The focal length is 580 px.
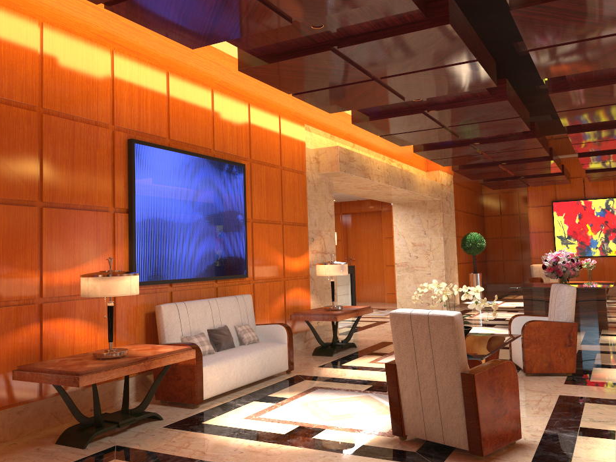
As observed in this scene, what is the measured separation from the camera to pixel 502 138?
404 inches

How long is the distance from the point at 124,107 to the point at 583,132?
7517 mm

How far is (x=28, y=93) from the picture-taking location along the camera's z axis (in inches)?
188

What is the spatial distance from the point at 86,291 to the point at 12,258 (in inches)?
26.4

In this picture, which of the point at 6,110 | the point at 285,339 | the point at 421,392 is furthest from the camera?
the point at 285,339

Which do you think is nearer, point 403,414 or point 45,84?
point 403,414

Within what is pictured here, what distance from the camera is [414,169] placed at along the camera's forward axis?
14.2 m

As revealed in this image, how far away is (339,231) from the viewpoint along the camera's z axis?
57.8ft

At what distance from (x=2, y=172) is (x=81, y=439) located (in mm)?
2141

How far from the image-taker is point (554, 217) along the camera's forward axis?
58.8 feet

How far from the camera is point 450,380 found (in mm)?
3917

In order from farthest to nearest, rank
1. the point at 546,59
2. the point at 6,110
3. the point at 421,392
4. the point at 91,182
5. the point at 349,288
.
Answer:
the point at 349,288, the point at 546,59, the point at 91,182, the point at 6,110, the point at 421,392

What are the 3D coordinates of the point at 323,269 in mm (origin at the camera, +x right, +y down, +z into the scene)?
(216, 533, 8191)

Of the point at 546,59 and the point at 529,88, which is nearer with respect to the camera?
the point at 546,59

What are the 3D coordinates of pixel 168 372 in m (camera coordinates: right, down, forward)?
(-1.31, 1.34, 5.52)

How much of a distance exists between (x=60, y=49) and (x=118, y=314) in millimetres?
2472

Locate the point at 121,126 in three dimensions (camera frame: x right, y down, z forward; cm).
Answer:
(-183, -103, 567)

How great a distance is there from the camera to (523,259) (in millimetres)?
20446

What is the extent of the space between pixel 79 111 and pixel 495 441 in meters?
4.33

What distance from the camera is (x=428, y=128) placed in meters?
8.94

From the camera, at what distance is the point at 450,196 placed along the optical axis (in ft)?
51.6

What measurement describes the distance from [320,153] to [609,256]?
11.6 meters

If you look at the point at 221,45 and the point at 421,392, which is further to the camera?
the point at 221,45
